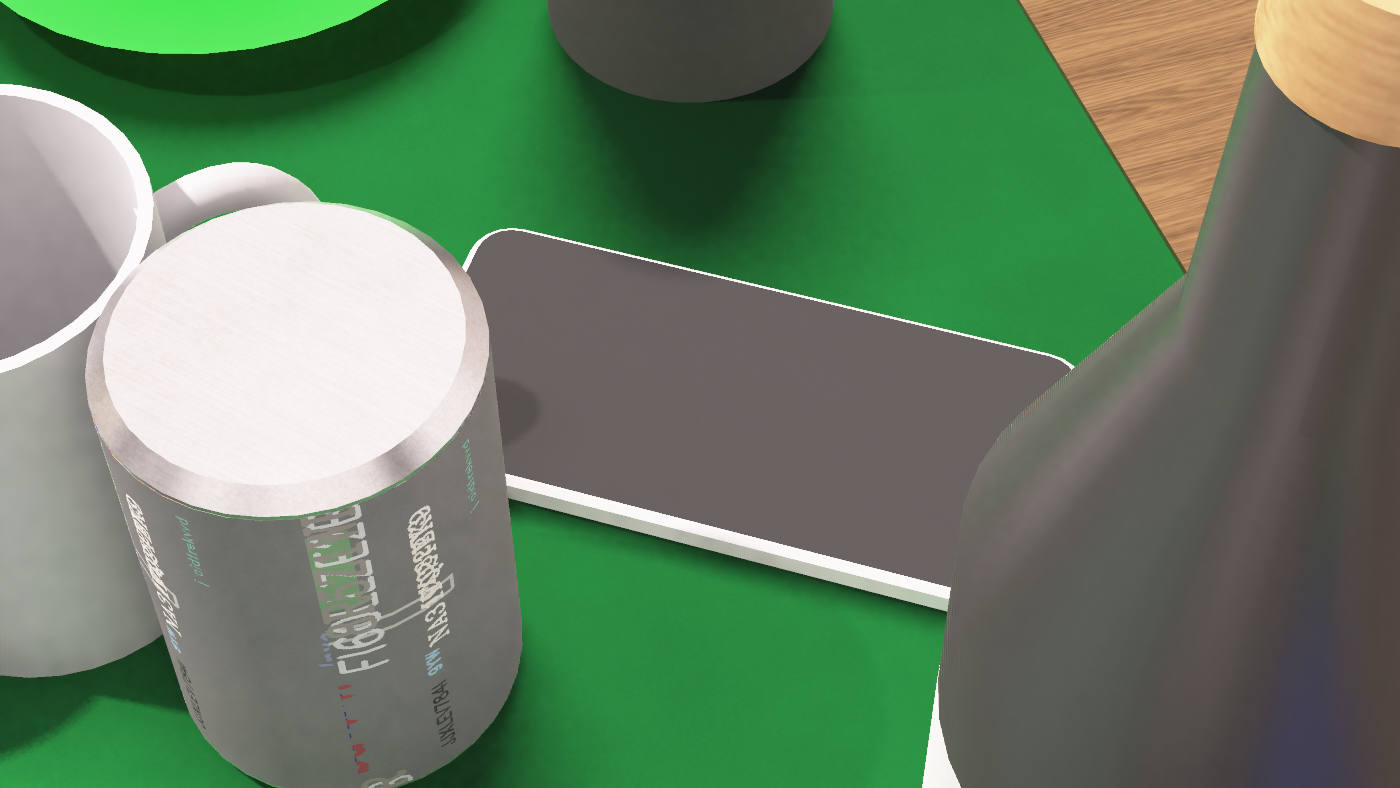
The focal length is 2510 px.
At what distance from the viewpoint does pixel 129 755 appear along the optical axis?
0.530 meters

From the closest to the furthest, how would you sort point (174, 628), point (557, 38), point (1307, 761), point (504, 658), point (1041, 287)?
point (1307, 761) → point (174, 628) → point (504, 658) → point (1041, 287) → point (557, 38)

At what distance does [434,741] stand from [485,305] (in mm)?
122

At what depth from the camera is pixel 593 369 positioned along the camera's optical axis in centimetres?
58.2

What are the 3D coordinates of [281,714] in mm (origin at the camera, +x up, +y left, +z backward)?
(-63, 82, -494)

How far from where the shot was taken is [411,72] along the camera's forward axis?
653 millimetres

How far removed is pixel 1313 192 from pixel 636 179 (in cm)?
38.1

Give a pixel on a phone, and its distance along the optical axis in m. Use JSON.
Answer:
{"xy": [742, 412], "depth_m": 0.574}

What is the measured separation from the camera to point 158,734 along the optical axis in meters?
0.533

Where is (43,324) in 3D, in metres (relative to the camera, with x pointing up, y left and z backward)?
(0.016, 0.148, -0.564)

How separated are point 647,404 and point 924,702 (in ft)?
0.314

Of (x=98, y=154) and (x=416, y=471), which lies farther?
(x=98, y=154)

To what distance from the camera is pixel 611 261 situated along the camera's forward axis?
602mm

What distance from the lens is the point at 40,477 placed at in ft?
1.604

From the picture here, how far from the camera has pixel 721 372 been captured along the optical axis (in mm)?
582

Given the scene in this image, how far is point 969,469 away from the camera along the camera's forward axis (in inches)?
22.22

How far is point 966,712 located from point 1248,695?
0.050m

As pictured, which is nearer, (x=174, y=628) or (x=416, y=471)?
(x=416, y=471)
